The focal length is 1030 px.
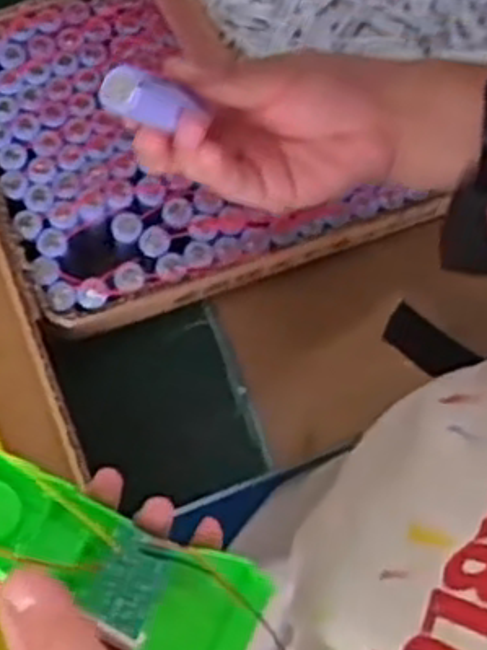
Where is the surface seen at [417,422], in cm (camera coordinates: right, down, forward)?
(7.2, 3.9, 44.5)

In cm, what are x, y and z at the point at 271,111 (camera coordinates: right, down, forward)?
(1.2, -9.1, 43.5)

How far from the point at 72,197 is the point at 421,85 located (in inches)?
9.53

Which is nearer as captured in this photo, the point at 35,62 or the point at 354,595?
the point at 354,595

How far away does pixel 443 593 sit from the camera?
0.317 meters

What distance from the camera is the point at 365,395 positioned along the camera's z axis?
671 millimetres

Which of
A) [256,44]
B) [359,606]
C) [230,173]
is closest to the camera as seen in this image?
[359,606]

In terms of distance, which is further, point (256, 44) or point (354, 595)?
point (256, 44)

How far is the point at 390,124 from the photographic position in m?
0.452

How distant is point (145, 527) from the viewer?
16.15 inches

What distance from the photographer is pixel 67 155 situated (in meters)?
0.616

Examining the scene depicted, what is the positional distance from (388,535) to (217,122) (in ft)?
0.579

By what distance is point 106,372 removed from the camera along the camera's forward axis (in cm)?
65.2

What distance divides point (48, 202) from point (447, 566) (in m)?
0.363

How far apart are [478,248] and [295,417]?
24.5 centimetres

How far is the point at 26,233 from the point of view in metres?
0.602

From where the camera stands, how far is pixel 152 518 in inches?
16.10

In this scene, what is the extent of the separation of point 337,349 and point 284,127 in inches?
10.10

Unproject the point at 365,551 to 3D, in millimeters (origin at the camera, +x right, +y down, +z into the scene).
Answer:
(44, 81, 395)

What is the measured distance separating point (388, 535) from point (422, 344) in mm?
221

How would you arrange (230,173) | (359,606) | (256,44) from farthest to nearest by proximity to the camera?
(256,44) > (230,173) > (359,606)

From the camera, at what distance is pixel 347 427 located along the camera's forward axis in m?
0.668

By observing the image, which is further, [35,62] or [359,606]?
[35,62]
